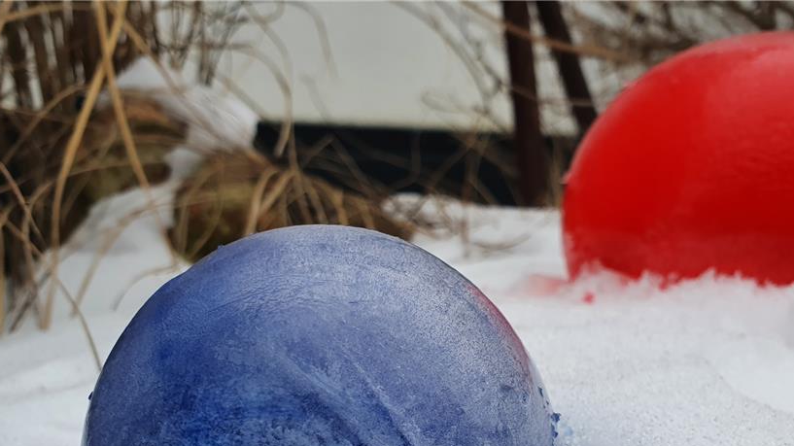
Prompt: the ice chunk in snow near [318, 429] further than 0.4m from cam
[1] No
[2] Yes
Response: [2]

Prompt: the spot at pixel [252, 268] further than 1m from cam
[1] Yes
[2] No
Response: [2]

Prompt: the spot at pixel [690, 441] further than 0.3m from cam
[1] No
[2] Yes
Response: [2]

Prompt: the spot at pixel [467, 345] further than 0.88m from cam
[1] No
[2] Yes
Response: [1]

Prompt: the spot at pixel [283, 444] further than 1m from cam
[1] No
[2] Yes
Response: [1]

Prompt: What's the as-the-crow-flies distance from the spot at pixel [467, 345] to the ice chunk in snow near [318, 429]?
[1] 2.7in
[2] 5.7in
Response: [1]

